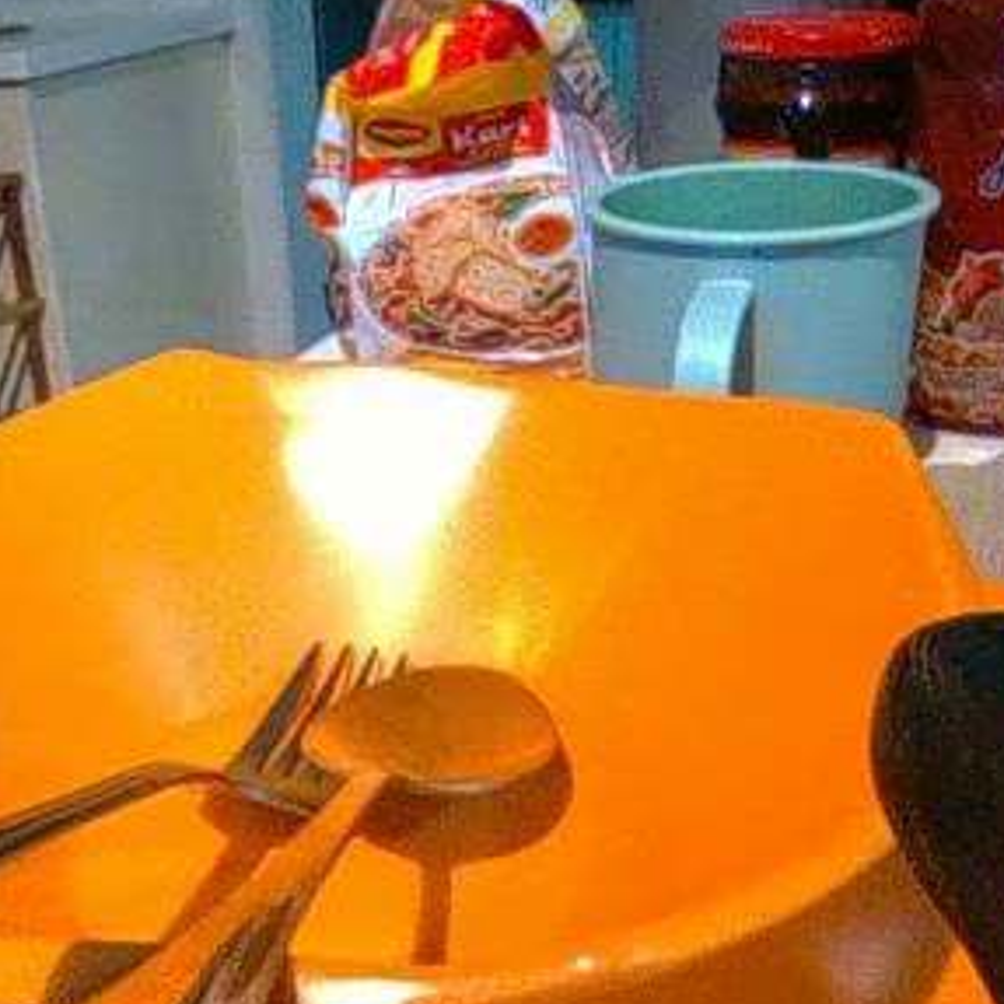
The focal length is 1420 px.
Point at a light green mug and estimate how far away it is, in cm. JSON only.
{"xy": [739, 278], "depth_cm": 30.6}
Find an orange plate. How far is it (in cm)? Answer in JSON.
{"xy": [127, 620], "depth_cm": 26.5}
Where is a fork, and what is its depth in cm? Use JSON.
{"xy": [267, 771], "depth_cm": 24.4}
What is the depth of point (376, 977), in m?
0.13
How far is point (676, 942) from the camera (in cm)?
12.8
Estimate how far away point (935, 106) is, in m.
0.37
